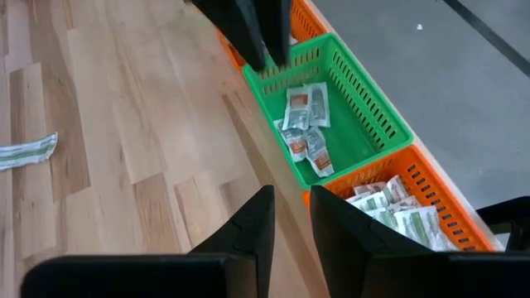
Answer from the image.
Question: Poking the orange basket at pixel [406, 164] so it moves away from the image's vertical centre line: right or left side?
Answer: Left

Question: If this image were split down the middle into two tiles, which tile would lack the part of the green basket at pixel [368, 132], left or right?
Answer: Left

